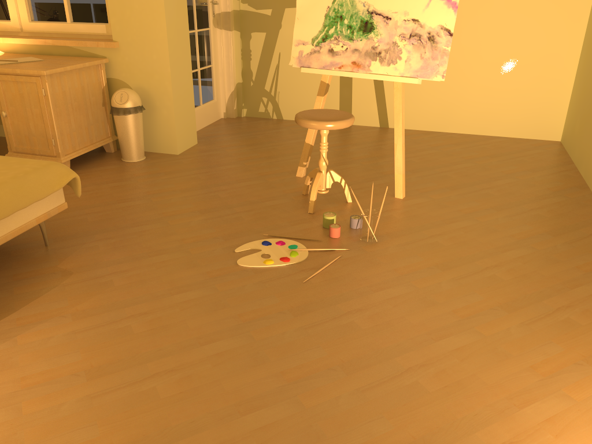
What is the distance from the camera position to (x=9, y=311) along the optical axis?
6.92ft

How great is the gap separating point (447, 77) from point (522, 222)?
2083 millimetres

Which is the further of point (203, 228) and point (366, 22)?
point (366, 22)

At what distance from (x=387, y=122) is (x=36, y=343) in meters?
3.78

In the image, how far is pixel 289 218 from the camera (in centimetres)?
298

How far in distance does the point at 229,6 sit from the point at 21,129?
7.37ft

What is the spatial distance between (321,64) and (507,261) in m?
1.69

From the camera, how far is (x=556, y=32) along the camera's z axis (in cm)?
421

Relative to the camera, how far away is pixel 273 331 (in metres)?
2.00

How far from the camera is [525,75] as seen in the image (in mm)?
4397

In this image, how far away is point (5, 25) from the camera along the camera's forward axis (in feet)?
13.8

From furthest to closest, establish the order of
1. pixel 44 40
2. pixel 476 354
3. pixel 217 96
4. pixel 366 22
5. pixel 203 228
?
pixel 217 96, pixel 44 40, pixel 366 22, pixel 203 228, pixel 476 354

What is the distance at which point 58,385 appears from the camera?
172 cm

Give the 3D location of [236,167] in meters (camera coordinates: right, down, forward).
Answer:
(-0.44, -0.41, 3.81)

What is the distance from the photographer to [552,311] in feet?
7.03

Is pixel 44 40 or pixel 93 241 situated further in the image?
pixel 44 40

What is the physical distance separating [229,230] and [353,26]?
1490mm

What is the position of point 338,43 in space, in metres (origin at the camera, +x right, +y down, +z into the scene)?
(0.27, -1.13, 3.24)

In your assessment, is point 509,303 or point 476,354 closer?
point 476,354

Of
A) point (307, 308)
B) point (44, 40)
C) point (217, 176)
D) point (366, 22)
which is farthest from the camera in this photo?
point (44, 40)

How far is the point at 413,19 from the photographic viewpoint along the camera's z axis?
2983 mm

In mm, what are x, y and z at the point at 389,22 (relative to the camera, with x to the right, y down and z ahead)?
(557, -1188, 3058)

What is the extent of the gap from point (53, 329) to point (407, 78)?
2.29 meters
